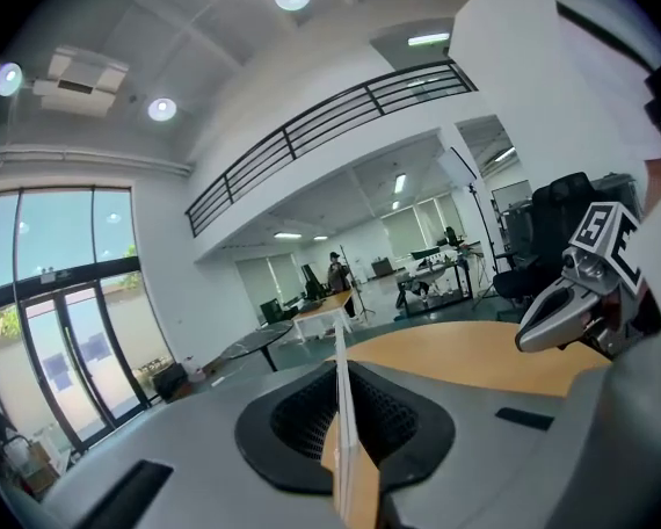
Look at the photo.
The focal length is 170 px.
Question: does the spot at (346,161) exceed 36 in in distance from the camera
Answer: yep

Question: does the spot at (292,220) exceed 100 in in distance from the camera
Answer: yep

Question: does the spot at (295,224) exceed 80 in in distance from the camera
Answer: yep

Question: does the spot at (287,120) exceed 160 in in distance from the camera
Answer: nope

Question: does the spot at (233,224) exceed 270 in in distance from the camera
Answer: nope

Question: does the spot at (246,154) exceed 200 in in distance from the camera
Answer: nope

